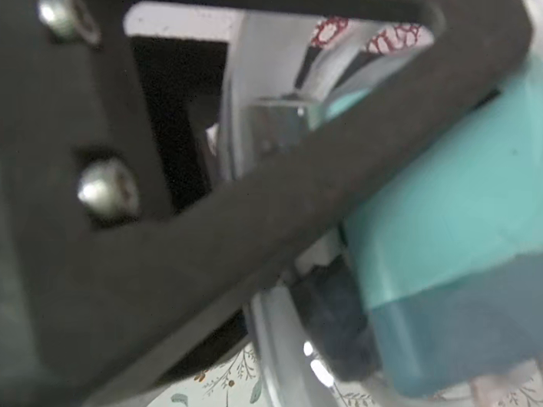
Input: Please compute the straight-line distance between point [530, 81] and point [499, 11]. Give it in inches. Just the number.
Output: 0.4
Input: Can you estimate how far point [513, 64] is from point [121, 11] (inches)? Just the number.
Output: 2.0
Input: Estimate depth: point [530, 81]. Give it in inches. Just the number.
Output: 2.8
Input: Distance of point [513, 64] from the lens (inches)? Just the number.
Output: 2.8
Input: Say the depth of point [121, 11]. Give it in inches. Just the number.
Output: 2.5
